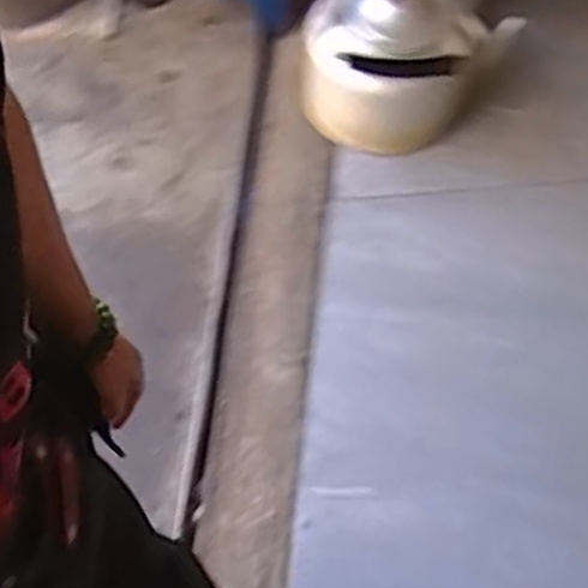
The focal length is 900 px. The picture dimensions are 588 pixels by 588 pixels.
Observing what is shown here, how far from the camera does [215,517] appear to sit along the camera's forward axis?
1306mm

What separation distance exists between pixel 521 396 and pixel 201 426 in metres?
0.498

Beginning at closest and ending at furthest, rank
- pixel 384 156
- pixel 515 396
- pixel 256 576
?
pixel 256 576 → pixel 515 396 → pixel 384 156

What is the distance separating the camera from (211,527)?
4.259ft

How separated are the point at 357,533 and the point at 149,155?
78.5 centimetres

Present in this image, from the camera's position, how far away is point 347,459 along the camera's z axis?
132.9cm

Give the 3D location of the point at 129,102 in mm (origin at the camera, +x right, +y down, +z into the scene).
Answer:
(-309, -359, 1700)

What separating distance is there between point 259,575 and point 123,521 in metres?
0.578

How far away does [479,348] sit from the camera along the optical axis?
1.422 metres

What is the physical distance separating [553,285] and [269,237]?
0.475m

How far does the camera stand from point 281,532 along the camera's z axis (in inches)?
50.22

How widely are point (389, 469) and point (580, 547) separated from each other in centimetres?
29.0

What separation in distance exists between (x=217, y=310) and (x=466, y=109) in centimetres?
55.8

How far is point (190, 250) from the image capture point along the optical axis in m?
1.549

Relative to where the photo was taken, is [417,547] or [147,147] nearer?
[417,547]

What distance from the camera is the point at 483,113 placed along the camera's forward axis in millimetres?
1579

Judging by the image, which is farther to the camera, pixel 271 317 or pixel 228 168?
pixel 228 168

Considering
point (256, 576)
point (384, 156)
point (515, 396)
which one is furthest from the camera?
point (384, 156)

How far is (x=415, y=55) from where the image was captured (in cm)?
142.4

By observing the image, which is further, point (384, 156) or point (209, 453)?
point (384, 156)

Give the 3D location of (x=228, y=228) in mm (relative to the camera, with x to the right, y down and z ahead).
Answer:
(-113, -113, 1567)

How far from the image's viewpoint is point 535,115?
156.8 cm

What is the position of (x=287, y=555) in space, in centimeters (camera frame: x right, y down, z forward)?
(-0.9, 36.6, 125.9)
